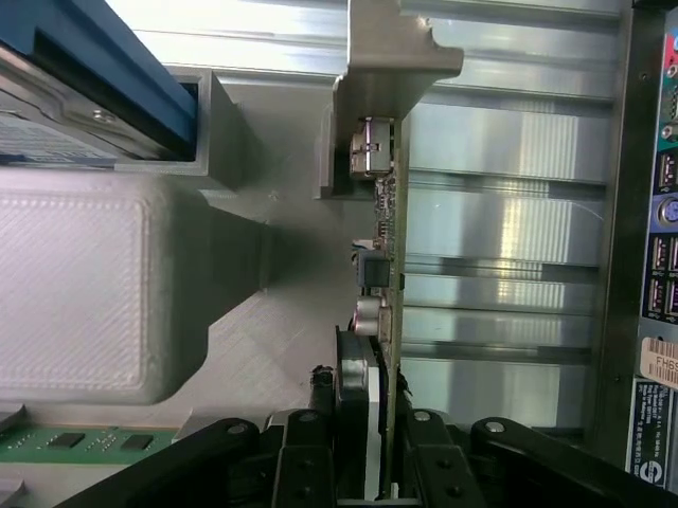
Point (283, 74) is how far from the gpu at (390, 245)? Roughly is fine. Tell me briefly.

About 0.12 metres, straight-line.

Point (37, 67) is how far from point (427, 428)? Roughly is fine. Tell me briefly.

About 0.11 metres, straight-line.

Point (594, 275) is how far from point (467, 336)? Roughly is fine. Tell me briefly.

About 0.07 metres, straight-line.

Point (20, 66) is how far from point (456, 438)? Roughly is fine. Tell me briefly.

About 0.12 metres, straight-line.

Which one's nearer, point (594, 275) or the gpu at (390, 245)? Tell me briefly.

Closer: the gpu at (390, 245)

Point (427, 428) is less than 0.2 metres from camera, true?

Yep

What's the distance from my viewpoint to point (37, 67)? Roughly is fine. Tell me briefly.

I'd say 0.07 metres.

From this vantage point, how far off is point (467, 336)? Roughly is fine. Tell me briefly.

Close to 0.20 metres.

